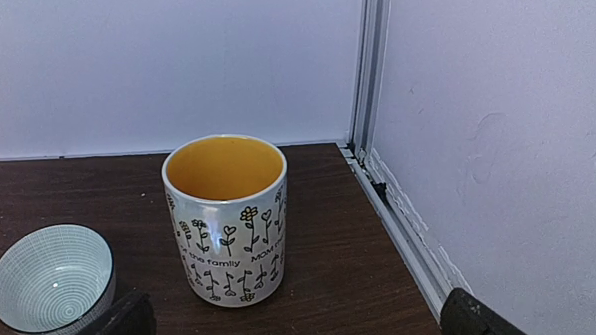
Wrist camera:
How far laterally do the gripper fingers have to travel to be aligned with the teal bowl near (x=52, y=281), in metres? 0.210 left
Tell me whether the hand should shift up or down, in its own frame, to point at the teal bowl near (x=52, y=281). down
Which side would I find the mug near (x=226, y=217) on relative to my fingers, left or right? left
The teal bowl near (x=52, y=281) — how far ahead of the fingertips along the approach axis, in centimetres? 9.2
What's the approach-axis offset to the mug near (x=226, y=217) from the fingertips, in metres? 0.102
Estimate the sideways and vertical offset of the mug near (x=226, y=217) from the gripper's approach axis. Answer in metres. 0.042 left, 0.041 down
